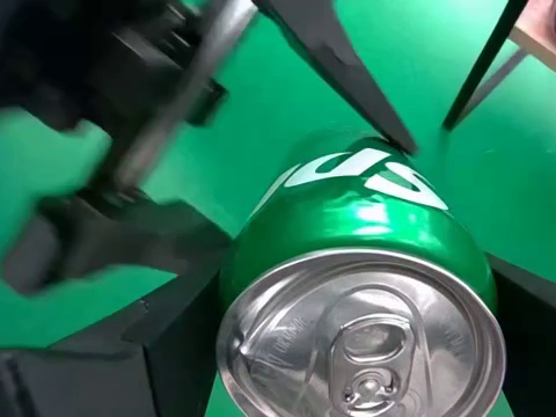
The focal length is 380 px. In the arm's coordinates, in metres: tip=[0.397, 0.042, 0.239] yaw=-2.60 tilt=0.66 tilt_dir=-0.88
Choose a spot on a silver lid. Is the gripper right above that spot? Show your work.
Silver lid: pixel (361, 335)
Going straight down, the gripper lands at: (359, 269)
Error right in the image ≈ 0.001 m
Error up in the image ≈ -0.017 m
Image right, in the arm's axes = (cos(yaw), sin(yaw)) = (cos(-2.60), sin(-2.60)) = (-0.857, -0.516)
Image up, in the arm's axes = (-sin(yaw), cos(yaw)) = (0.516, -0.857)
Move = error right × image right + error up × image up = 0.001 × (-0.857, -0.516) + (-0.017) × (0.516, -0.857) = (-0.010, 0.014) m
New position = tip + move = (0.397, 0.042) + (-0.010, 0.014) = (0.387, 0.056) m
Distance to move = √((-0.010)² + 0.014²) = 0.017 m
Lined up (within 0.02 m)? 0.017 < 0.02, so yes
